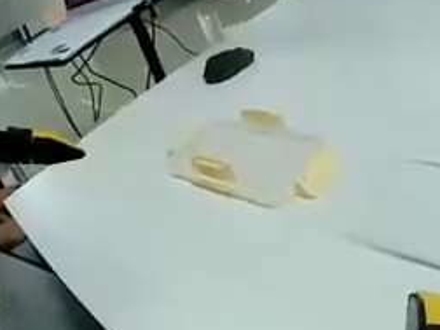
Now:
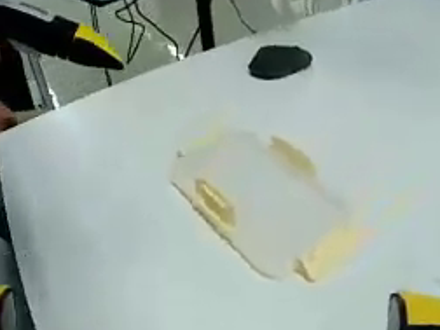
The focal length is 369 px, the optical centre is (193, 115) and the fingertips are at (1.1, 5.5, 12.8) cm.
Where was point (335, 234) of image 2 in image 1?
[317, 158]
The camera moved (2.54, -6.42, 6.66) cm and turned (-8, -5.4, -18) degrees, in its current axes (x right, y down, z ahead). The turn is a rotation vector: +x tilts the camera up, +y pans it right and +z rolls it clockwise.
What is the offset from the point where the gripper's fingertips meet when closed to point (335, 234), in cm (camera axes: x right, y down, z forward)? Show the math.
In image 1: (317, 158)
Lens distortion: too large to triangulate
Depth: about 29.0 cm
Right of the camera: about 12.2 cm
Down from the camera: about 10.3 cm
Offset = (right, down, depth) - fingertips = (12.2, 10.3, 29.0) - (1.1, 5.5, 12.8) = (11.1, 4.8, 16.2) cm
Would closing now pinch that exact spot? no
